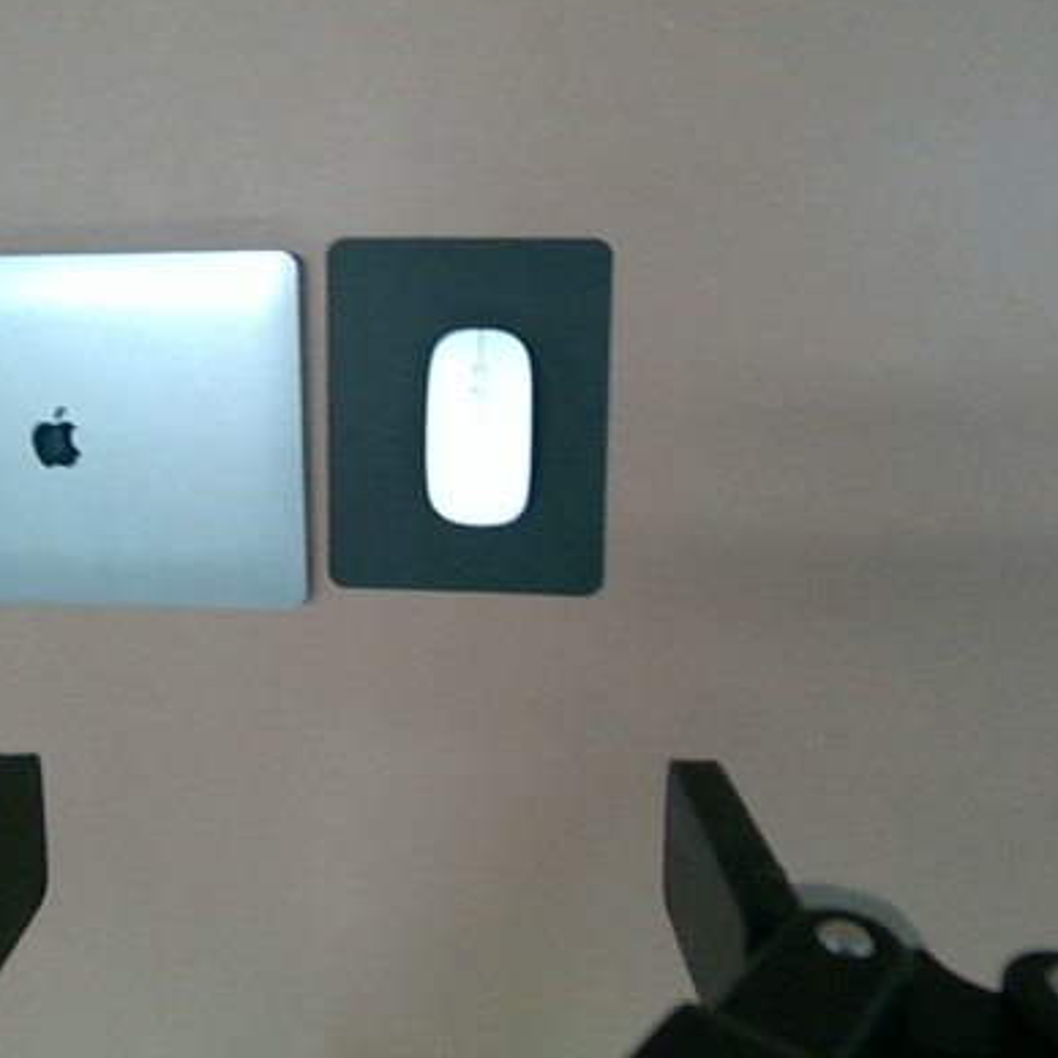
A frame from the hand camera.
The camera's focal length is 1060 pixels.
For grasp planning purposes, which is wider in reality, the white mouse @ (481,369) or the silver laptop @ (69,429)?
=> silver laptop
In the frame, is the silver laptop @ (69,429) to the right or to the left of the white mouse @ (481,369)?
=> left
